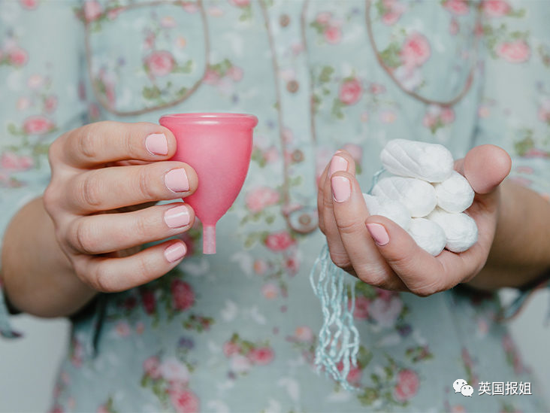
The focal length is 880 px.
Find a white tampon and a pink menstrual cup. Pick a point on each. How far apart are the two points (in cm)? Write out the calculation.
White tampon: pixel (417, 159), depth ≈ 42.8 cm
Pink menstrual cup: pixel (213, 161), depth ≈ 42.6 cm
Difference in the image plane ≈ 9.9 cm
Depth difference = 42.8 - 42.6 = 0.2 cm
Total distance = √(difference in the image plane² + depth difference²) = √(9.9² + 0.2²) = 9.9 cm
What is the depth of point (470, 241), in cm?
42.1
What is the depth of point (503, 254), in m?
0.505
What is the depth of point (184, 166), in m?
0.414
